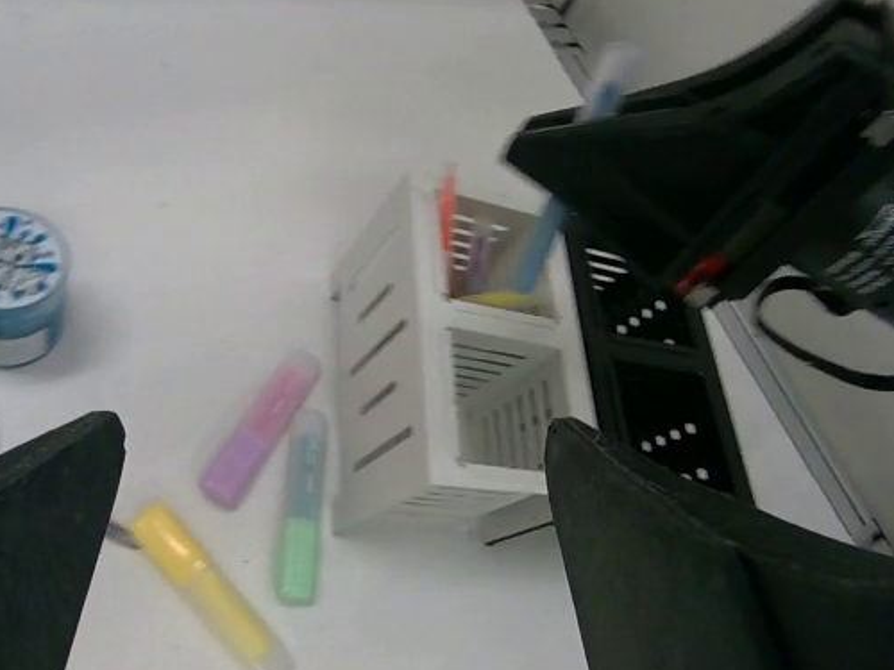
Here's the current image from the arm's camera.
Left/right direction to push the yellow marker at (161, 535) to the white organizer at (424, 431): right.
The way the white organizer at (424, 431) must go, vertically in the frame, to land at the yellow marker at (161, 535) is down.
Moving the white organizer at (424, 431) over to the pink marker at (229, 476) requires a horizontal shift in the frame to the left.
